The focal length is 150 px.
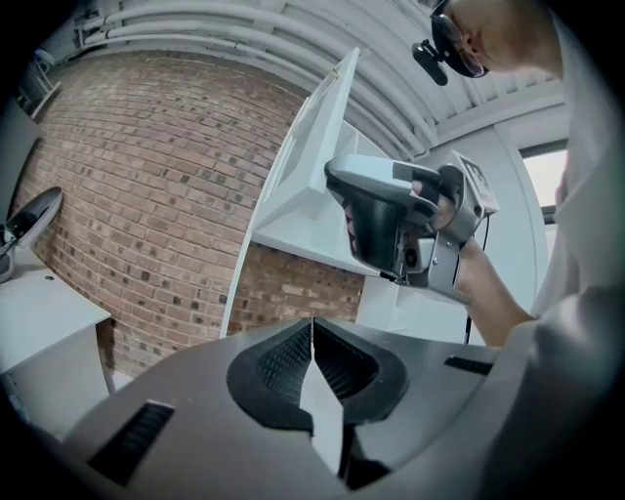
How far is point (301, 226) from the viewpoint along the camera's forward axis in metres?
0.654

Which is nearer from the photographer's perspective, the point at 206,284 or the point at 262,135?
the point at 206,284

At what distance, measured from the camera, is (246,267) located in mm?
649

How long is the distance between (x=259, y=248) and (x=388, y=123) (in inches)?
58.45

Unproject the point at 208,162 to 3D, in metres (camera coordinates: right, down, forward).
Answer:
(-0.503, -0.415, 0.580)

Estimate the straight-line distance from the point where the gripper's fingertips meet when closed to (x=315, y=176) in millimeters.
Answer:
119

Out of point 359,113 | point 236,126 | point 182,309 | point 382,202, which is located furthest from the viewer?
point 359,113

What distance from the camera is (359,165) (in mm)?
115

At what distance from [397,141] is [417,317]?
60.69 inches

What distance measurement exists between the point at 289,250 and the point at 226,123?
0.802 metres

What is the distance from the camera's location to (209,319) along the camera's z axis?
56.2 cm

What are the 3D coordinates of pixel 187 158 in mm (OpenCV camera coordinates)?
(-604, -431, 527)

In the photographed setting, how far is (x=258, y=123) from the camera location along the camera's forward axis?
697mm

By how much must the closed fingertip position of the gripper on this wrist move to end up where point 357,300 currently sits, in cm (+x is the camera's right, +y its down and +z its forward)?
(31.5, 31.5, 84.9)

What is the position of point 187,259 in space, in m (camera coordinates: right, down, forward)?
(-0.544, 0.054, 0.535)

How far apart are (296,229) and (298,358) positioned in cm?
58.3

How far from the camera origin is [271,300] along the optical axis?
69.6 centimetres

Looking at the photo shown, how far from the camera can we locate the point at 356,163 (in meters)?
0.116

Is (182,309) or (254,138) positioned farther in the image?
(254,138)

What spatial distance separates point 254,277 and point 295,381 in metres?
0.639

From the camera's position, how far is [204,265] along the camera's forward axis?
57.0 centimetres

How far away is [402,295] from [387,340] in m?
0.988

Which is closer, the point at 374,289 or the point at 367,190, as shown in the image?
the point at 367,190

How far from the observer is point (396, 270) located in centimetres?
14.7

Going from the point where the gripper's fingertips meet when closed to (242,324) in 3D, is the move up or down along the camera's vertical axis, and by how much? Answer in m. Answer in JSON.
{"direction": "down", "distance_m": 0.321}

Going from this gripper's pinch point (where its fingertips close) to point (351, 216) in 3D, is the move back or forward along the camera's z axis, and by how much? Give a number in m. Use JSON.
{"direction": "forward", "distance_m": 0.045}

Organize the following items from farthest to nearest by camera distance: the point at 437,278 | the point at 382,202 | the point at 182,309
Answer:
the point at 182,309 → the point at 382,202 → the point at 437,278
